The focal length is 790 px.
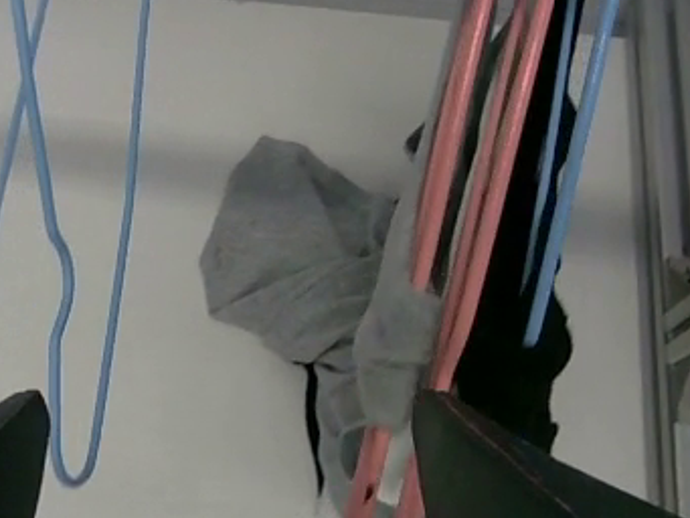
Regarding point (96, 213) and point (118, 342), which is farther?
point (96, 213)

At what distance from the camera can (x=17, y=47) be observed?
2.224 ft

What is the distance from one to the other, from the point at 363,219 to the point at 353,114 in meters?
0.103

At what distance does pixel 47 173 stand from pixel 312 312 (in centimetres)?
25.1

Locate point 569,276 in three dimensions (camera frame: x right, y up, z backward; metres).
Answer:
(0.166, -0.014, -0.623)

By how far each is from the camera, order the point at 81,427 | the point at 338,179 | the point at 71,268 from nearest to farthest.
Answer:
the point at 81,427, the point at 71,268, the point at 338,179

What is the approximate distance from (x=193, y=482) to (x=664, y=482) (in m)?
0.316

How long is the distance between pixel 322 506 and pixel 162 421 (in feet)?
0.422

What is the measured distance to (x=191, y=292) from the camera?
1.950 feet

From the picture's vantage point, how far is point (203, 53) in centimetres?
68.9

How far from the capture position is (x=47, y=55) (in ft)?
2.223

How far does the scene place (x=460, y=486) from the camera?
0.402ft

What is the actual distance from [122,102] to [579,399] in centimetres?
43.2

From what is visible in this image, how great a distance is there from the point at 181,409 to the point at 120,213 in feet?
0.557

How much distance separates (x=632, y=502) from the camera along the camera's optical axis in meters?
0.096

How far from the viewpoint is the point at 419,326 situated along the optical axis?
0.726 ft

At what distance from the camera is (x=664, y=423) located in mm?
558

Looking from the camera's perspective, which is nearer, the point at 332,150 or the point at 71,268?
the point at 71,268

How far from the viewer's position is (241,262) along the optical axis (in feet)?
1.958

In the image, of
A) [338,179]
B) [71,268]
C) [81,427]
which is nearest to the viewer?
[81,427]

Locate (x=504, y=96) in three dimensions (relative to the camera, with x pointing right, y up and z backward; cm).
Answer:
(4.0, 4.1, -21.3)

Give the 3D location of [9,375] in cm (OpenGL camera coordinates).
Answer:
(-24.9, -8.6, -55.5)
